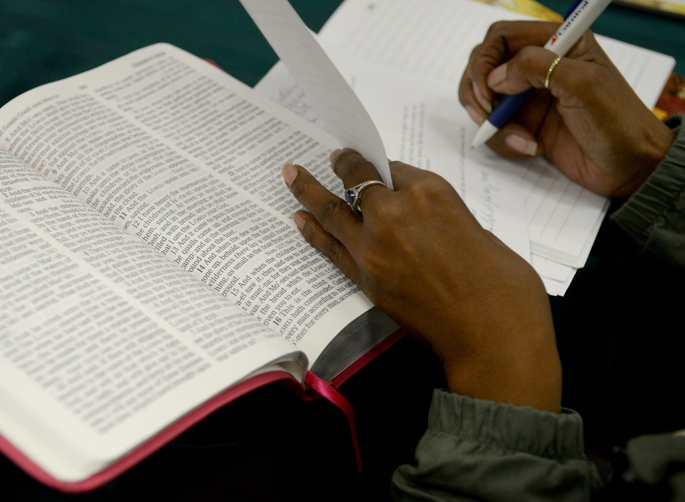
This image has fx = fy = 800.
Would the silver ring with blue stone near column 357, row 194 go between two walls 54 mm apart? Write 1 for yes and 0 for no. 1
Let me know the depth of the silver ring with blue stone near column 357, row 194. 478 mm, roughly.
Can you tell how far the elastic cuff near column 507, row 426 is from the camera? Approximately 424 mm.
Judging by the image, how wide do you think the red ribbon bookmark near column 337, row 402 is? 7 mm, roughly.
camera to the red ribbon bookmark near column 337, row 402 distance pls Estimated at 454 mm.
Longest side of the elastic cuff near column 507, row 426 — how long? Probably 83 mm.
